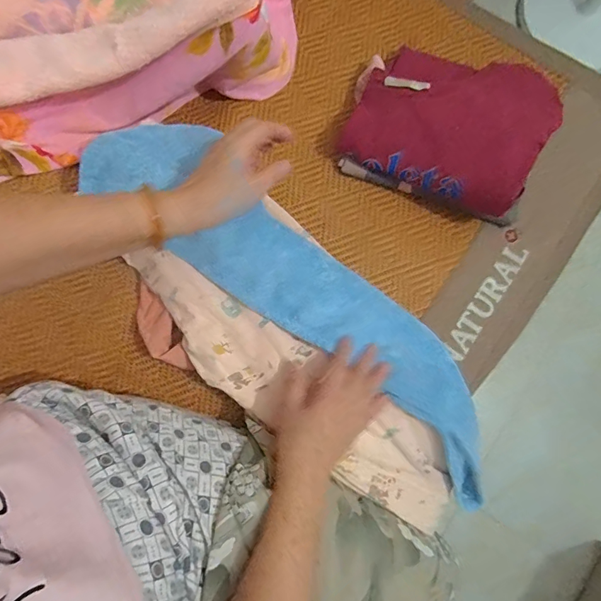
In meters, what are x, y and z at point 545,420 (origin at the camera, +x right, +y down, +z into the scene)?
(0.639, 0.313, 1.106)

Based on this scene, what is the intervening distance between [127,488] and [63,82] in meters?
0.449

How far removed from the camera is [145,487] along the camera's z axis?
1.185 feet

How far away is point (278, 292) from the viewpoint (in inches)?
18.34

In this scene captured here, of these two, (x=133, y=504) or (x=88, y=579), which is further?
(x=133, y=504)

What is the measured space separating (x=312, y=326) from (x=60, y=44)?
44.3cm

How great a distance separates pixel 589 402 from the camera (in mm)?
1087

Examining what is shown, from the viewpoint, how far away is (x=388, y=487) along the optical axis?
45.9cm

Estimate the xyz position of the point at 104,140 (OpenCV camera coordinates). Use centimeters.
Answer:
(-21.4, -17.4, 46.2)

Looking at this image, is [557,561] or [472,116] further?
[557,561]

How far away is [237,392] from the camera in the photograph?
1.551 ft

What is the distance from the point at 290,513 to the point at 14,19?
2.088 feet

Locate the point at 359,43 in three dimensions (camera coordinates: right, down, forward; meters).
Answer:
(0.083, -0.361, 0.596)

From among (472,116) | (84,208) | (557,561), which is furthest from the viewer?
(557,561)

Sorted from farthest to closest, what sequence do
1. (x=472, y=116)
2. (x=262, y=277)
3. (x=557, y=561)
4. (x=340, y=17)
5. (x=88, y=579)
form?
1. (x=557, y=561)
2. (x=340, y=17)
3. (x=472, y=116)
4. (x=262, y=277)
5. (x=88, y=579)

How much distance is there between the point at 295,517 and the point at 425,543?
0.188 metres

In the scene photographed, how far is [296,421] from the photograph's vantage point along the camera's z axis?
1.342ft

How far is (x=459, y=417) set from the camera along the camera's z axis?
1.556 feet

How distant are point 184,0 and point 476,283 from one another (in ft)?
1.516

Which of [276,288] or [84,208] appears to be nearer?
[84,208]

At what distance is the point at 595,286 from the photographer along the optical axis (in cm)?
117.6

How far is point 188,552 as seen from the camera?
0.369 metres

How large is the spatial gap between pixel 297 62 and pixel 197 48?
16.5 centimetres
